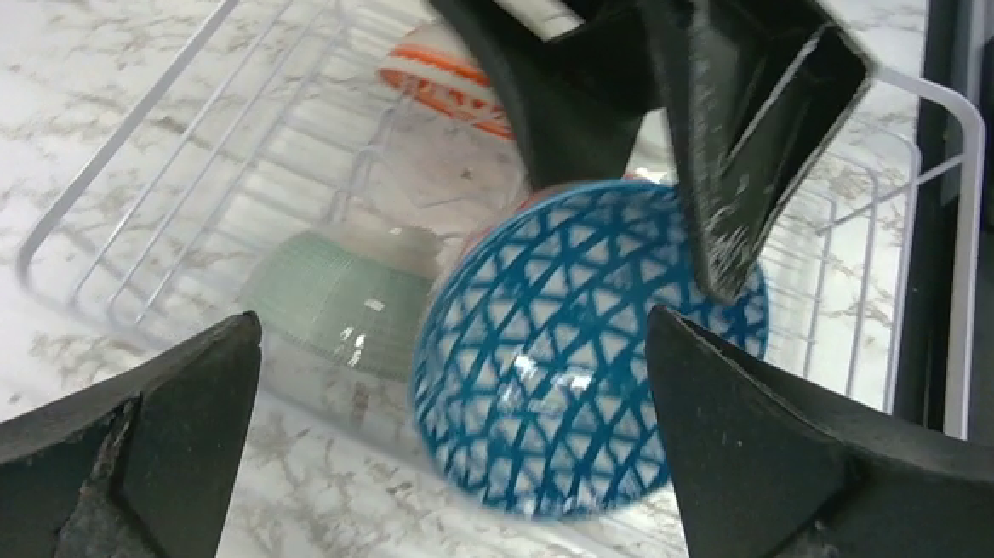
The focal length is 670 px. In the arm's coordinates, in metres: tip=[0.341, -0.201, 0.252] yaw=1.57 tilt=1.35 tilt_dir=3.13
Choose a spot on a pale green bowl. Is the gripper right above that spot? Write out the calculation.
Pale green bowl: at (332, 310)
Where the gripper would land: (443, 398)
Gap right in the image ≈ -0.044 m
Gap up in the image ≈ 0.048 m
Image right, in the arm's axes = (cos(yaw), sin(yaw)) = (cos(1.57), sin(1.57)) = (0.001, 1.000)
Image up, in the arm's axes = (-sin(yaw), cos(yaw)) = (-1.000, 0.001)
Move = gap right × image right + gap up × image up = -0.044 × (0.001, 1.000) + 0.048 × (-1.000, 0.001) = (-0.048, -0.044) m
Goal = tip + move = (0.341, -0.201) + (-0.048, -0.044) = (0.293, -0.245) m
Distance to move = √((-0.048)² + (-0.044)²) = 0.065 m
Lined up (within 0.02 m)? 0.065 ≥ 0.02, so no
